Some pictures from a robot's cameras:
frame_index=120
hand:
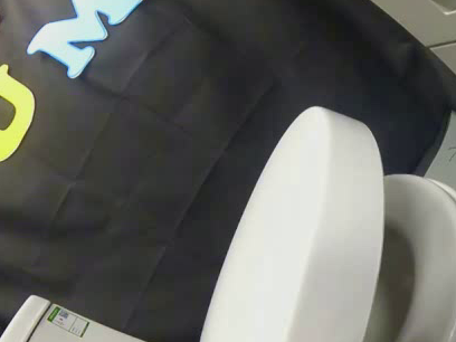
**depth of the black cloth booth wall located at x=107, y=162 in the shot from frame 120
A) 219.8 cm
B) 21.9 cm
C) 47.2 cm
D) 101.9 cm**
D)

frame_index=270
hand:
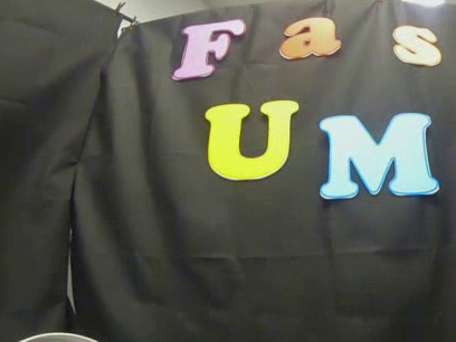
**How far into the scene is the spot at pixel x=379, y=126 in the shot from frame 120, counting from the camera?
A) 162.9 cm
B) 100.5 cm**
B)

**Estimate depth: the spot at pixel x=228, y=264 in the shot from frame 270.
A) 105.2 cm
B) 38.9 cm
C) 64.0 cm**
A)

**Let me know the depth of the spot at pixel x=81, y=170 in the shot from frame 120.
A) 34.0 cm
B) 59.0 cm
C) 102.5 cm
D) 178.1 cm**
C)

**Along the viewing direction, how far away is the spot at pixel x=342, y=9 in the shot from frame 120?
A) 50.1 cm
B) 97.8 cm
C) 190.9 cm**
B)

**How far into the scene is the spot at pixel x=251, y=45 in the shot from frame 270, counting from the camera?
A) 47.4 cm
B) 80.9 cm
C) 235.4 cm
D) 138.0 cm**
D)

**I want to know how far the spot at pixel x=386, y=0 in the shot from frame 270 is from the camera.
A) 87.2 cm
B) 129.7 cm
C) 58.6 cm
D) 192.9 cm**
B)

